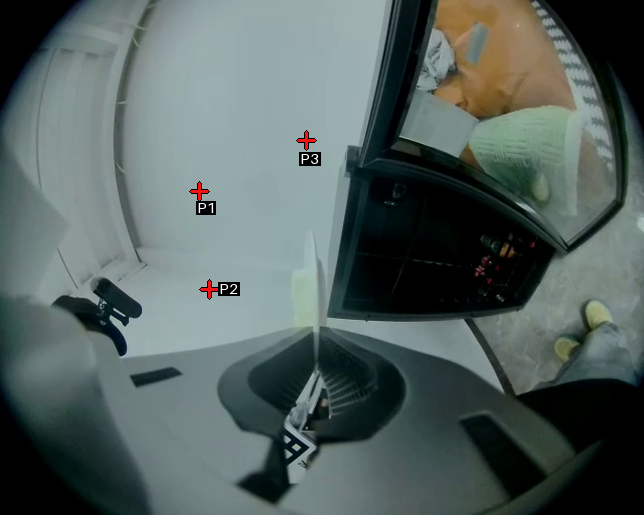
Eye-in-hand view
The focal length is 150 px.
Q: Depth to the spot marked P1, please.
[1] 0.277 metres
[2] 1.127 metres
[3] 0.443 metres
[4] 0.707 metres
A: 4
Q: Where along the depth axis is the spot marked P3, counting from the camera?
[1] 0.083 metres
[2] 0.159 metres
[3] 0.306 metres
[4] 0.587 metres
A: 4
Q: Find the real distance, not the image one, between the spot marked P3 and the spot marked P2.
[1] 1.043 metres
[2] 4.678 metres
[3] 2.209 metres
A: 1
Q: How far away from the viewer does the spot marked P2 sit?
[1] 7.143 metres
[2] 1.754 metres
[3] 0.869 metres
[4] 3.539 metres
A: 3
